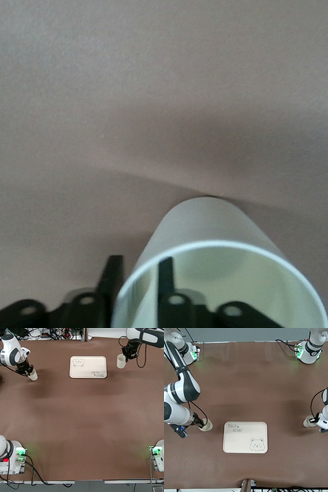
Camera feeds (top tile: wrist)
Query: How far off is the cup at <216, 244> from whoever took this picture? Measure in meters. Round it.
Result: It's about 0.11 m away.
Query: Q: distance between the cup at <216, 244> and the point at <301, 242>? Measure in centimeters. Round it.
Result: Straight line: 11 cm.
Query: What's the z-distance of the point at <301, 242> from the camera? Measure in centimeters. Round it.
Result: It's 20 cm away.
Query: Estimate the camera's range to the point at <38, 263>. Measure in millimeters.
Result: 206 mm from the camera.
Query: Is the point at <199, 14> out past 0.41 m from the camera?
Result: no
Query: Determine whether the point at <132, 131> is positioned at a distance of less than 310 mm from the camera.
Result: yes
